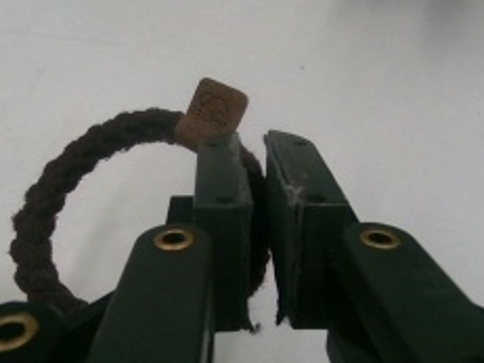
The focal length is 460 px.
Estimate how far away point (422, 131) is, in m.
0.205
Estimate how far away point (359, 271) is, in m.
0.072
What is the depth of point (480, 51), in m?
0.230
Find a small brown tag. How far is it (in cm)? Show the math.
Position in the image: (210, 112)
Edges: (196, 148), (226, 86)
Apparent size = √((226 − 196)² + (148 − 86)²) = 69 px
Physical size ≈ 1.7 cm
Distance from the camera = focal length × physical size / apparent size = 460 × 1.7 / 69 = 11.3 cm
